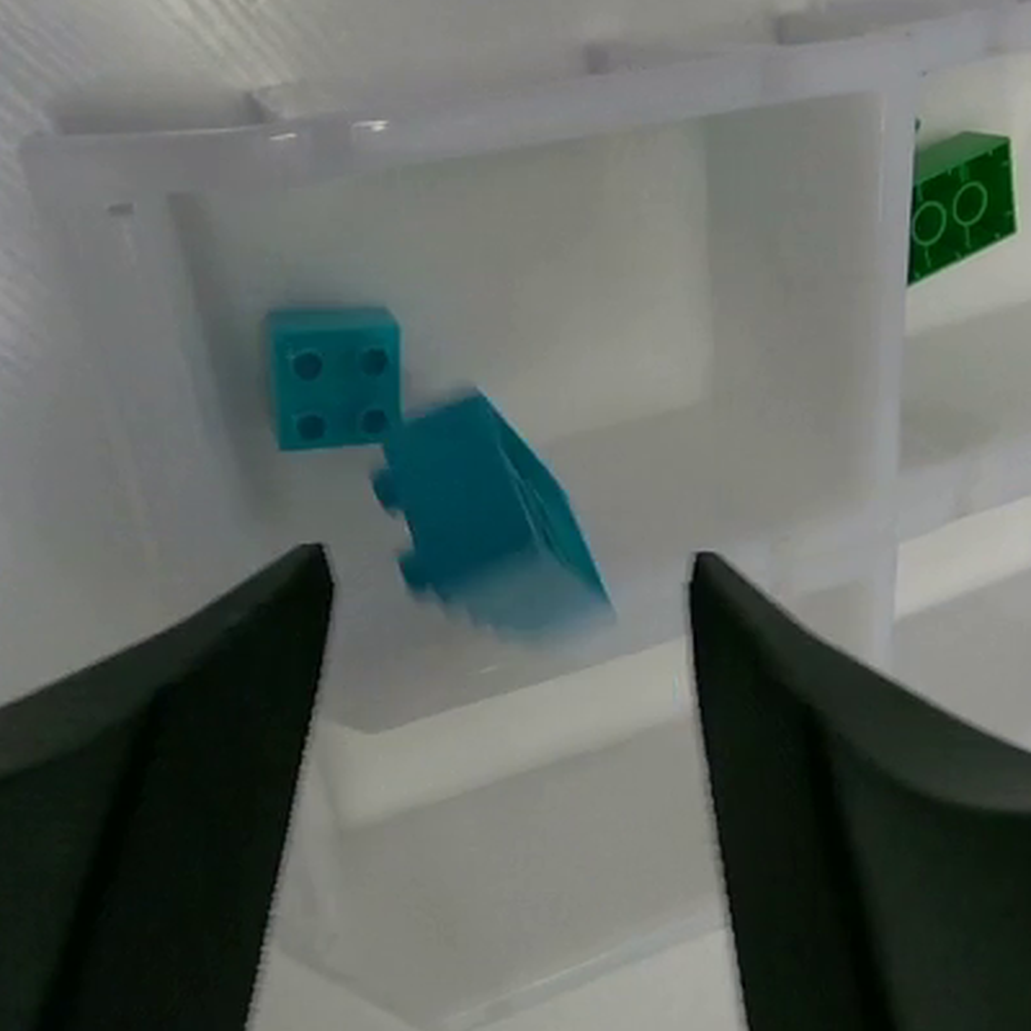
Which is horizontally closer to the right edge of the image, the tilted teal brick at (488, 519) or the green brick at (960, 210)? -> the green brick
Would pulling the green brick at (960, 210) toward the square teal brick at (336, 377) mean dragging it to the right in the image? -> no
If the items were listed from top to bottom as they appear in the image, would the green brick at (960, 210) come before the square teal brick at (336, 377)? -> yes
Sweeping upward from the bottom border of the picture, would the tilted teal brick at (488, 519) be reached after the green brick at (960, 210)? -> no
